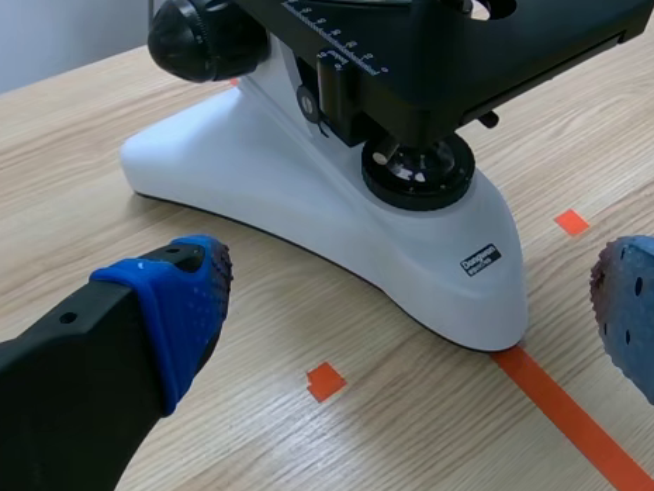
Estimate the camera's range to the point at (284, 7). Answer: 23.1 centimetres
How far away from the viewer does the point at (484, 179) sit? Answer: 33.1 centimetres
which of the point at (363, 425) and the point at (246, 152) does the camera see from farther away Answer: the point at (246, 152)
Can you estimate how far the point at (363, 425) is from the point at (246, 152)? Answer: 18.8 centimetres
Which object, the point at (332, 469) or the point at (314, 31), has more distance to the camera? Answer: the point at (332, 469)
How far is the point at (92, 199) from me, looking through this camera? Answer: 42.6 centimetres
distance the point at (484, 179) and the point at (332, 469) Answer: 18.9 centimetres
